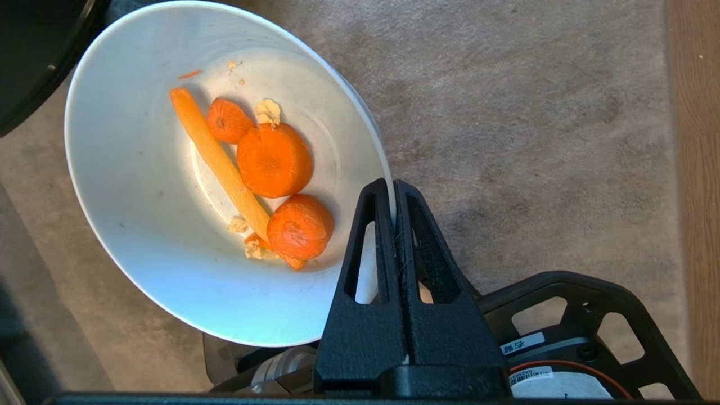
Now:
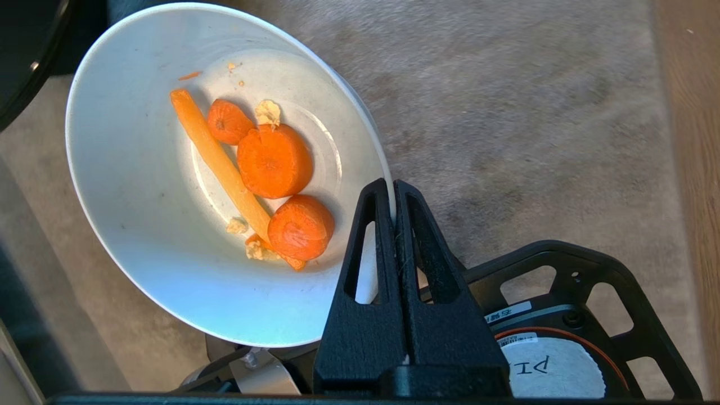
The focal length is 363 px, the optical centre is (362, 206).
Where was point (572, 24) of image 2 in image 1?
[588, 42]
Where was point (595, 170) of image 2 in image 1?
[601, 187]
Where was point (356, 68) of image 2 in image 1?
[369, 73]
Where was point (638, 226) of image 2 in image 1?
[638, 242]
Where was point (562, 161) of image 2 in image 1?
[569, 177]
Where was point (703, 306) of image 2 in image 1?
[693, 320]
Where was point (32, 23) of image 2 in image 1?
[54, 23]
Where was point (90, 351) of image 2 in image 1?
[73, 351]
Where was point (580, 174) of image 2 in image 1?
[586, 190]
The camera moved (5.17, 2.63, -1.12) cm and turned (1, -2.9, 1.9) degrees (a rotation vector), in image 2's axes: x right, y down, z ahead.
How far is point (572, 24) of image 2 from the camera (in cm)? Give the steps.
In image 1: (588, 42)
Lens distortion: small
Without the rotation = (588, 42) rotated by (-1, 2.9, -1.9) degrees = (607, 36)
Disparity in x = 607 - 572 = 35 px
Pixels from centre = 607 - 362 = 245 px
Depth = (focal length · move right - pixels from centre · move ahead) / disparity = (363 · 5.17 - 245 · (-1.12)) / 35 = (1876.71 - (-274.4)) / 35 = 2151.11 / 35 = 61.5 cm
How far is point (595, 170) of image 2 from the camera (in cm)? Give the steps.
In image 1: (601, 187)
Lens distortion: small
Without the rotation = (601, 187) rotated by (-1, 2.9, -1.9) degrees = (627, 184)
Disparity in x = 627 - 595 = 32 px
Pixels from centre = 627 - 362 = 265 px
Depth = (focal length · move right - pixels from centre · move ahead) / disparity = (363 · 5.17 - 265 · (-1.12)) / 32 = (1876.71 - (-296.8)) / 32 = 2173.51 / 32 = 67.9 cm
